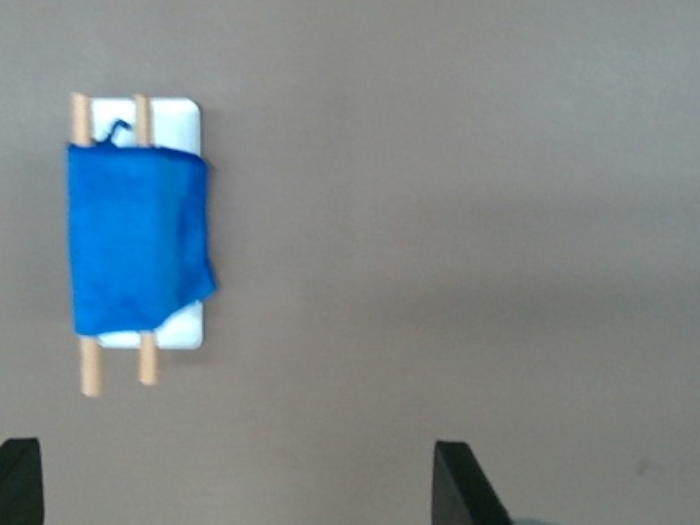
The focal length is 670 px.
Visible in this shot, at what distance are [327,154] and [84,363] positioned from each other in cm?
29.0

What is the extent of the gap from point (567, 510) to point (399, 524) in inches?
6.78

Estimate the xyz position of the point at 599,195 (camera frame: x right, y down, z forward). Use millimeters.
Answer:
(239, -65, 663)

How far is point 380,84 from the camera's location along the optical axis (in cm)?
62.6

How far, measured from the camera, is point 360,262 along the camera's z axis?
25.73 inches

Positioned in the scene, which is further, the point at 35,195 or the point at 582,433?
the point at 582,433

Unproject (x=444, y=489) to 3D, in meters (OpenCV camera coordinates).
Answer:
(0.022, 0.054, 0.164)

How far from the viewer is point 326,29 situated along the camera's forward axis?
2.010 feet

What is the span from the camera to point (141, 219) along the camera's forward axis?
1.677ft

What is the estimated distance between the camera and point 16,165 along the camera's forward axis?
1.992 ft

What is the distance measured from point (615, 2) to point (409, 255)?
303mm

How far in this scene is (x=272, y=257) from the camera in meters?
0.645

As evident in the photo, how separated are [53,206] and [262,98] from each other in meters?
0.229

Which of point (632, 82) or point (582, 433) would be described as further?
point (582, 433)

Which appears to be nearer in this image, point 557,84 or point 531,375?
point 557,84

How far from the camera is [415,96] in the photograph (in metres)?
0.631

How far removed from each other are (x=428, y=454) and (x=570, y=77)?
39.4 cm

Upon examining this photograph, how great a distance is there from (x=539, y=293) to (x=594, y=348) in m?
0.079

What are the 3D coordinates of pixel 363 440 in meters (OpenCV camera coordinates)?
(0.012, 0.179, 0.685)

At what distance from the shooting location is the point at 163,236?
20.90 inches

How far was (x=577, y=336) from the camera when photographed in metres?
0.685
